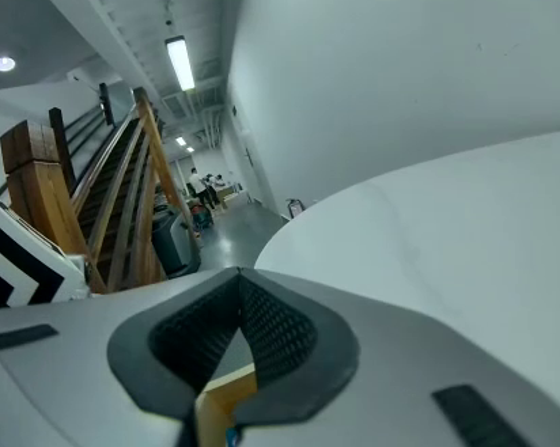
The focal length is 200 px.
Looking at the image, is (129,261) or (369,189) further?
(129,261)

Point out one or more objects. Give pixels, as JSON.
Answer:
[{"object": "drawer", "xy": [223, 416]}]

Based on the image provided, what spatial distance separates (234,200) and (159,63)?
327.1cm

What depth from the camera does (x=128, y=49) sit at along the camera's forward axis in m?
1.25

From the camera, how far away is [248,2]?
0.93 m

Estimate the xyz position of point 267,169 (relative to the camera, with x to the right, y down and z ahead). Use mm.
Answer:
(-158, -691, 2570)

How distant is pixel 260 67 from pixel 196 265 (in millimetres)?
2262

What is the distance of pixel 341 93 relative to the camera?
0.78 metres

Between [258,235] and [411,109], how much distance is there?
2.51 metres

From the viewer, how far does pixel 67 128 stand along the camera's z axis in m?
1.89

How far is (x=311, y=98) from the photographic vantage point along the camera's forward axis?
100.2 cm

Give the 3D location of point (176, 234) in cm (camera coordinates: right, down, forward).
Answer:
(-105.6, 14.8, 198.0)

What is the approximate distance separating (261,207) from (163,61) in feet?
9.68

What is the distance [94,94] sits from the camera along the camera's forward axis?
290.0 centimetres

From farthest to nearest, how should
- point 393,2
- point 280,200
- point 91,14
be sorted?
point 280,200, point 91,14, point 393,2

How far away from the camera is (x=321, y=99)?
3.056ft

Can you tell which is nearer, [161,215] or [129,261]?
[129,261]

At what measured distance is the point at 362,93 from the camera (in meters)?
0.69
